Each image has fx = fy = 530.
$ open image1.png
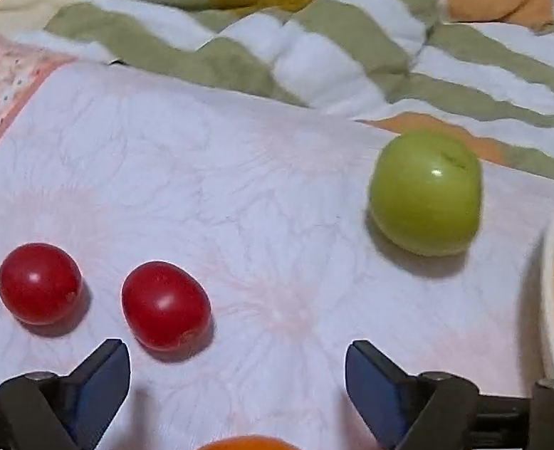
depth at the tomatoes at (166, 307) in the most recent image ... 18.0 centimeters
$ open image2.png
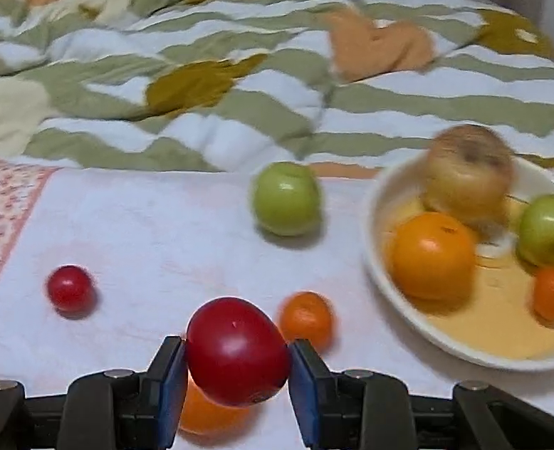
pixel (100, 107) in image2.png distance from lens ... 78.7 centimeters
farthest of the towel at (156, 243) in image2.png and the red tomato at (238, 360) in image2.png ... the towel
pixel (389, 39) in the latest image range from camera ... 92.6 centimeters
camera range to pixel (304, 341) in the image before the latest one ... 20.3 centimeters
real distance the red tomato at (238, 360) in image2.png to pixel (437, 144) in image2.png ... 28.3 centimeters
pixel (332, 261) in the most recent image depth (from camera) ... 37.1 centimeters
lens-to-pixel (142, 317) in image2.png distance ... 33.3 centimeters
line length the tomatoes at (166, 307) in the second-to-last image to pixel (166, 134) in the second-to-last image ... 10.1 centimeters
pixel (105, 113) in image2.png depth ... 78.5 centimeters
